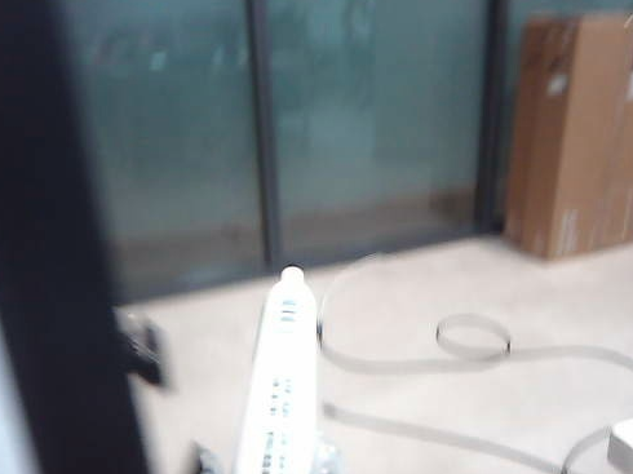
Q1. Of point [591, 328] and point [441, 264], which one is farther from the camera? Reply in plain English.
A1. Of the pair point [441, 264] and point [591, 328], the one farther out is point [441, 264].

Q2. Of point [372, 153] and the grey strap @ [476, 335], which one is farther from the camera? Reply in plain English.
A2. Of the pair the grey strap @ [476, 335] and point [372, 153], the one farther out is point [372, 153].

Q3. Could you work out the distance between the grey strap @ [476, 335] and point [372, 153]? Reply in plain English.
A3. The grey strap @ [476, 335] and point [372, 153] sit about 86 cm from each other.

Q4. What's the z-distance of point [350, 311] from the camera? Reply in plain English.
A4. The distance between the camera and point [350, 311] comes out to 218 cm.

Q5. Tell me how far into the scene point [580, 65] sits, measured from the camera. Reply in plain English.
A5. From where the picture was taken, point [580, 65] is about 220 cm away.

